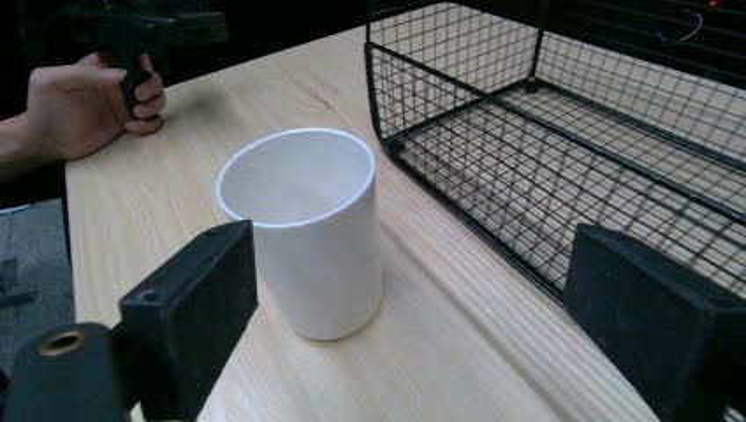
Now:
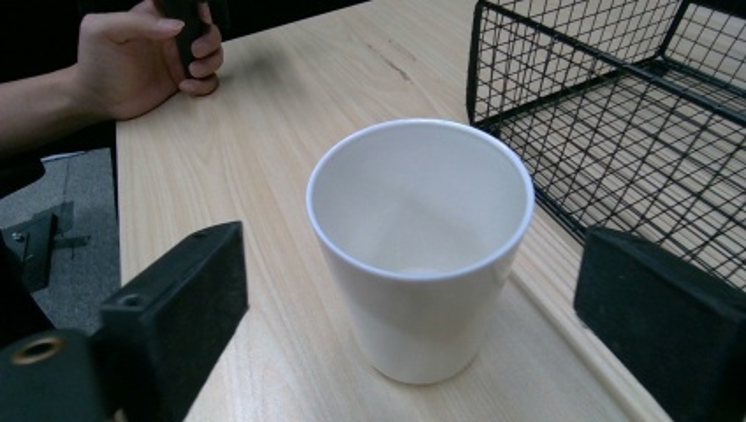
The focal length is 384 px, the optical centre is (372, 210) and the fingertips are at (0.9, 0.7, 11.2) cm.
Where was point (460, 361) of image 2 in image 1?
[364, 317]
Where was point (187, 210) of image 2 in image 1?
[135, 231]
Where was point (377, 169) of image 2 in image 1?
[280, 170]
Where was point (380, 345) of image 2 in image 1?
[301, 313]
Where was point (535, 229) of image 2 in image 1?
[429, 216]
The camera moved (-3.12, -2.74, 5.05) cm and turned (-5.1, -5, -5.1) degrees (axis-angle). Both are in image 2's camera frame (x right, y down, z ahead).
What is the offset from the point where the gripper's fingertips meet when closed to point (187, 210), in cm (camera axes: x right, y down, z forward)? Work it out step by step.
Same point in image 1: (135, 231)
Lens distortion: small
Corrected for the turn = (135, 231) rotated by (5.1, 5, 5.1) degrees = (179, 178)
Parallax in y = 178 − 210 = -32 px
Pixels from centre = 178 − 210 = -32 px
Depth = (focal length × move down − pixels from centre × move ahead) / parallax = (384 × (-2.74) − (-32) × 5.05) / (-32) = (-1052.16 − (-161.6)) / (-32) = -890.56 / (-32) = 27.8 cm
Right of the camera = (x − centre x) × depth / focal length = (187 − 372) × 27.8 / 384 = -13.4 cm
Down from the camera = (y − centre y) × depth / focal length = (210 − 210) × 27.8 / 384 = 0.0 cm
From the fingertips = (right, down, depth) − fingertips = (-13.4, 0.0, 27.8) − (0.9, 0.7, 11.2) = (-14.3, -0.7, 16.6) cm
Would the fingertips close on that exact spot? no
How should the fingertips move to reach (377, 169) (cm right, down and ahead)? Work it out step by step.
Same point in image 1: (280, 170)
Lens distortion: small
Corrected for the turn = (280, 170) rotated by (5.1, 5, 5.1) degrees = (319, 129)
Parallax in x = 319 − 377 = -58 px
Pixels from centre = 319 − 372 = -53 px
Depth = (focal length × move right − pixels from centre × move ahead) / parallax = (384 × (-3.12) − (-53) × 5.05) / (-58) = (-1198.08 − (-267.65)) / (-58) = -930.43 / (-58) = 16.0 cm
Right of the camera = (x − centre x) × depth / focal length = (377 − 372) × 16.0 / 384 = 0.2 cm
Down from the camera = (y − centre y) × depth / focal length = (169 − 210) × 16.0 / 384 = -1.7 cm
From the fingertips = (right, down, depth) − fingertips = (0.2, -1.7, 16.0) − (0.9, 0.7, 11.2) = (-0.7, -2.4, 4.8) cm
Would the fingertips close on that exact spot? no
